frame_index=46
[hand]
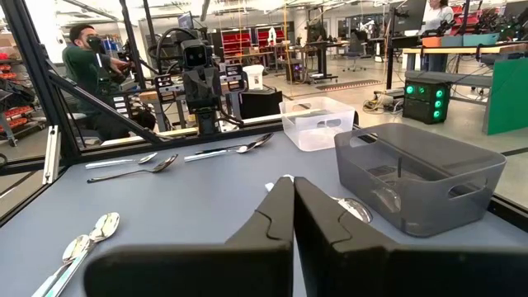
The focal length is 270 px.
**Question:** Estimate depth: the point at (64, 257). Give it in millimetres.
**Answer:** about 352 millimeters

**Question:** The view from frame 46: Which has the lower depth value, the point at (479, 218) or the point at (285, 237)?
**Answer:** the point at (285, 237)

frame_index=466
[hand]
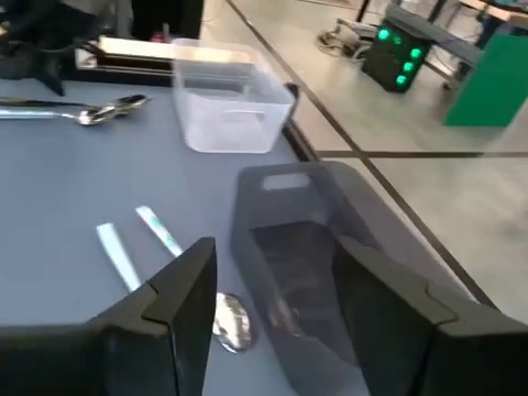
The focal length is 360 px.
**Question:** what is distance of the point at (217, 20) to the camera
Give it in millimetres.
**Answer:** about 3599 millimeters

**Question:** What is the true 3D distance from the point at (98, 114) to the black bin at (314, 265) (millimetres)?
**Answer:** about 338 millimeters

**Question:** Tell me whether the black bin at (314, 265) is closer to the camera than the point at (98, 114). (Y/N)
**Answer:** Y

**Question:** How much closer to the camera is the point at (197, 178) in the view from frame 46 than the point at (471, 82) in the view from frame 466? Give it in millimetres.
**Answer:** 2263 millimeters

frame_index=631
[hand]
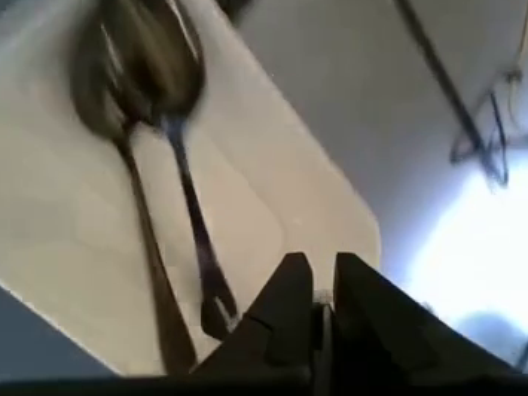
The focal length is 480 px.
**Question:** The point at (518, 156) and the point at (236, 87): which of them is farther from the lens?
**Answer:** the point at (518, 156)

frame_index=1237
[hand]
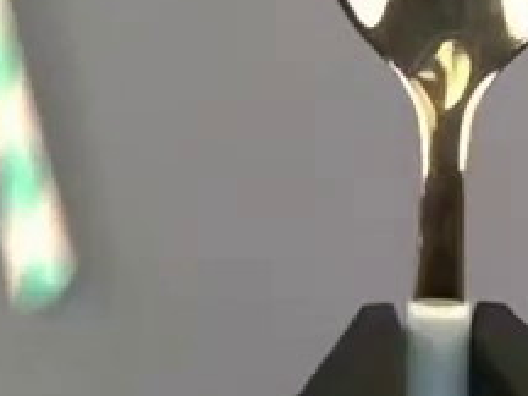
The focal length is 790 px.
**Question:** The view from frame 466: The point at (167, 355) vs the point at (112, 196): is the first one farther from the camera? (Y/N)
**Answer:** N

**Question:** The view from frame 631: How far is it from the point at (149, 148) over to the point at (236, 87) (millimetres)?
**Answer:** about 67 millimeters

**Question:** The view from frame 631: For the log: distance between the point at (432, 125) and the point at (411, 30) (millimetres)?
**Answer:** about 340 millimeters

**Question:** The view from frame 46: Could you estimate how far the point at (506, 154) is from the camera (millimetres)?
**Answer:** about 2243 millimeters

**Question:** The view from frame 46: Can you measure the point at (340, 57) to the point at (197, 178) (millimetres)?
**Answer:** about 4927 millimeters

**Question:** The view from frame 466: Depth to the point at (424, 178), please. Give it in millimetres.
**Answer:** about 2274 millimeters

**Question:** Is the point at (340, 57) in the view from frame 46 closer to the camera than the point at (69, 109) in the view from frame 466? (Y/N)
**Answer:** N

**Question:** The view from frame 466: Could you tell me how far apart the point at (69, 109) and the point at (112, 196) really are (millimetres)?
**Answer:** about 181 millimeters

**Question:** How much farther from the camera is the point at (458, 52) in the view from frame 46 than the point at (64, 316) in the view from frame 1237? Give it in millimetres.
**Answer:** 2579 millimeters

